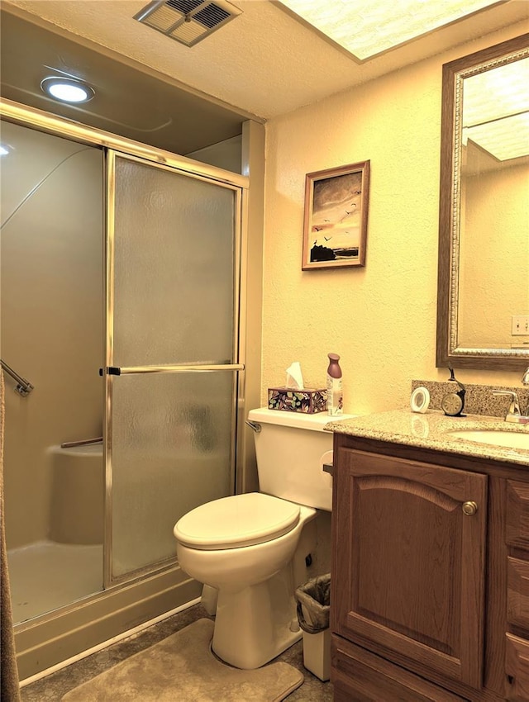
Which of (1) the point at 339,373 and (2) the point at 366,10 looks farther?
(1) the point at 339,373

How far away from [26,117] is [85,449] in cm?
172

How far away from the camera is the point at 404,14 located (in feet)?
5.30

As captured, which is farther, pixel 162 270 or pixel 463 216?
pixel 162 270

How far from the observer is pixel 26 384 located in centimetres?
261

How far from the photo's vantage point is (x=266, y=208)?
7.97 ft

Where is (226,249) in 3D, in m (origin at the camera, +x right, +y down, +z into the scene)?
(-0.18, -0.47, 2.33)

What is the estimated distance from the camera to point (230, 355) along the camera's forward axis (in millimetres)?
2348

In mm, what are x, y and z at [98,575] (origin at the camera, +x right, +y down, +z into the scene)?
(-728, 986, 2195)

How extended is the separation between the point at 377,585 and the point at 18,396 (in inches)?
80.1

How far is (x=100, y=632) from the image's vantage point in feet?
6.10

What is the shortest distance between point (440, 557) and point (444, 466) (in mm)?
227

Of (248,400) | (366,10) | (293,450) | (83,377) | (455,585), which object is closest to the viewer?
(455,585)

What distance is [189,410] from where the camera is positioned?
2.20 meters

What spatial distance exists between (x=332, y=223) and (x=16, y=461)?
1942 millimetres

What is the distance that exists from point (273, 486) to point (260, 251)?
1.11 m

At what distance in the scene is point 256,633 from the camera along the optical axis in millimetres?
1749

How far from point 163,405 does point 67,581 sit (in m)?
0.88

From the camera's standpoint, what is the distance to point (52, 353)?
2711mm

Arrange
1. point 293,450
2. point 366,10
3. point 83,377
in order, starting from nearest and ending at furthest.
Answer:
point 366,10
point 293,450
point 83,377

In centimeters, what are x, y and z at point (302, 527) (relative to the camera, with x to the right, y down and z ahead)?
(14, 65, 183)

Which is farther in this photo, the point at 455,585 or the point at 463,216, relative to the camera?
the point at 463,216

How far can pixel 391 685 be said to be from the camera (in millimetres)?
1324
